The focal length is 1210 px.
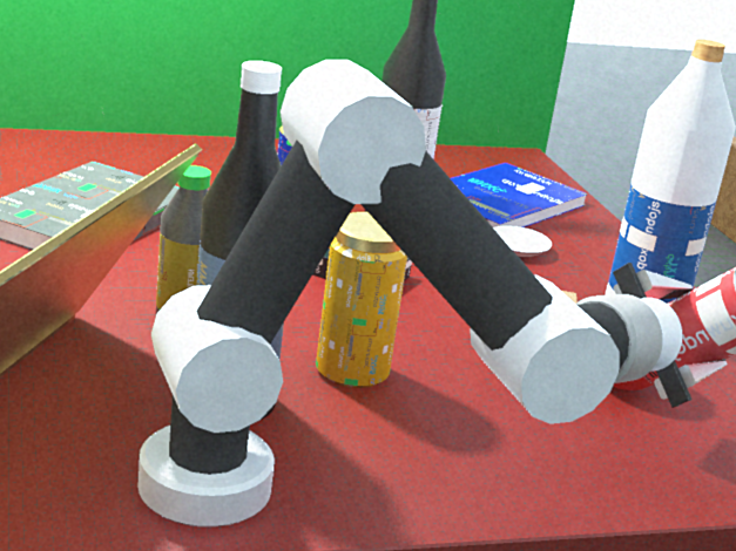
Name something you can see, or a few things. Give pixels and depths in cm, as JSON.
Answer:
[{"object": "bottle", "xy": [677, 172], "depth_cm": 120.6}, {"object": "can", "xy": [726, 317], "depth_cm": 100.0}, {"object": "book", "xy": [517, 196], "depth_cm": 159.5}, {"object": "bowl", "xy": [524, 240], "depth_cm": 148.7}]

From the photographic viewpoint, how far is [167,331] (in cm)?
87.6

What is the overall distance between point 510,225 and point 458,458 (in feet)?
1.806

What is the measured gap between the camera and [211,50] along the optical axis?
1.663m

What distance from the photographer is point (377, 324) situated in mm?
1079

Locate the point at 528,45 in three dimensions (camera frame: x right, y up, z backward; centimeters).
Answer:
(23.6, 33.9, -178.0)

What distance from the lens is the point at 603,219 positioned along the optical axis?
1.605 m

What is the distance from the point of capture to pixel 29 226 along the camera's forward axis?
1.292 meters

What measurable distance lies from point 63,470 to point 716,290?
0.551 metres

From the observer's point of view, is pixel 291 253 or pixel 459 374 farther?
pixel 459 374

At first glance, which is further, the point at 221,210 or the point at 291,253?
the point at 221,210

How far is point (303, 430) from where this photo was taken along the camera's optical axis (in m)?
1.031

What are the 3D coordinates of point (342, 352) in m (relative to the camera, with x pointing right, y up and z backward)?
(-0.023, -0.069, -1.090)

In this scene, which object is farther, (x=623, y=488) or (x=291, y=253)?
(x=623, y=488)

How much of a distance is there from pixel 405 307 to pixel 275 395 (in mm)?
429

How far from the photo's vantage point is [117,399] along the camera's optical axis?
1.040m

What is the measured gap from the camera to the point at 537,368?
0.825m

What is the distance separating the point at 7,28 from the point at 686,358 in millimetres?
1002
